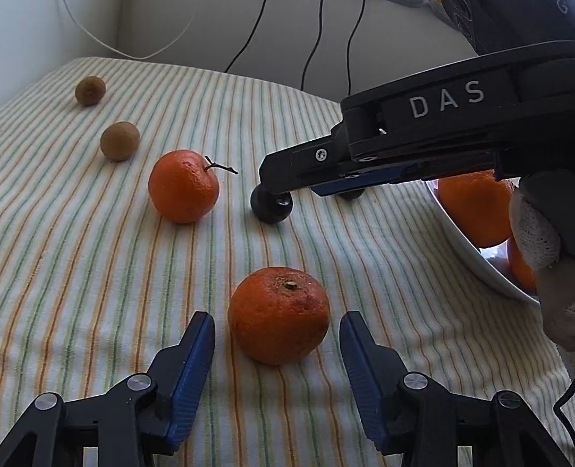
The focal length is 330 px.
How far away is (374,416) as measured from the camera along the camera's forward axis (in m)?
0.07

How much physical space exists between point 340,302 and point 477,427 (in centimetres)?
10.2

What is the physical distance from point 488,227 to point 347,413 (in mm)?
160

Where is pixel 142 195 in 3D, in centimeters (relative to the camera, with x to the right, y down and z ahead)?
(-8.1, -2.2, 16.9)

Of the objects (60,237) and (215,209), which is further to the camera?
(215,209)

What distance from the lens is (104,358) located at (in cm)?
10.1

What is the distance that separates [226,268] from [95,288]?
6.1 centimetres

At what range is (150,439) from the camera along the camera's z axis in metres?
0.06

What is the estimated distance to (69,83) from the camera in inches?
9.44

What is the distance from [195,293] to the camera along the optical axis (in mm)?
137

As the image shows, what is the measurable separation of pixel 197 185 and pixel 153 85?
189 mm

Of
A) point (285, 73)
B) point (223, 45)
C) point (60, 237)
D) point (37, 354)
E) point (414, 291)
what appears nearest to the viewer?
point (37, 354)

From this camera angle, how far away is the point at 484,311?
7.20 inches

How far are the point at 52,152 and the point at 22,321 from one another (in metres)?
0.13

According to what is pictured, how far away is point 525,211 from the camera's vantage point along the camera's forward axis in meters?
0.10

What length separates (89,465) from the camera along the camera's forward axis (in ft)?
0.23

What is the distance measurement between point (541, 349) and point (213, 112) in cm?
32.3

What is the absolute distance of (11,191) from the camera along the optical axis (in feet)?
0.45

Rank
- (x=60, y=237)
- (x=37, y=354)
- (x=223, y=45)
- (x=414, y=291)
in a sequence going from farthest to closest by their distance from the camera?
(x=223, y=45), (x=414, y=291), (x=60, y=237), (x=37, y=354)

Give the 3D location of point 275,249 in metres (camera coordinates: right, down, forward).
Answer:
(-0.006, 0.008, 0.169)

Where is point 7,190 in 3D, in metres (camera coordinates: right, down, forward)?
(-0.163, -0.025, 0.137)

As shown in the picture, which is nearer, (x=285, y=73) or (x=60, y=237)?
(x=60, y=237)

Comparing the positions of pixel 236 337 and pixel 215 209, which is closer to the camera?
pixel 236 337
